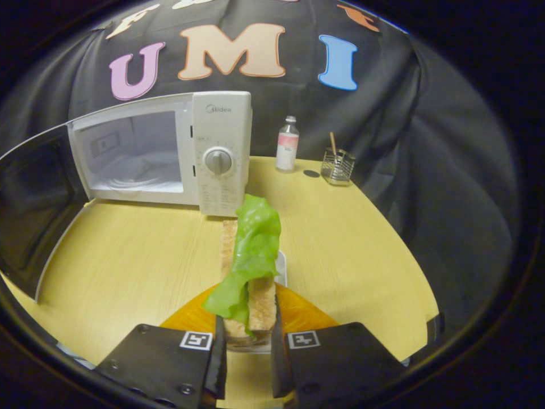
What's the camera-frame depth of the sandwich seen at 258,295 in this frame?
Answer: 0.094 meters
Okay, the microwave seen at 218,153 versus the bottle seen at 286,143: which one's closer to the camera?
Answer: the microwave
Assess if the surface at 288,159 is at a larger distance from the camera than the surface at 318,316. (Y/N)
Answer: Y
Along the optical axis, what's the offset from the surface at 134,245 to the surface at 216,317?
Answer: -0.171 meters
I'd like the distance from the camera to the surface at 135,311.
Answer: 0.153 meters
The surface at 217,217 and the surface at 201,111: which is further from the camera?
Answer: the surface at 217,217
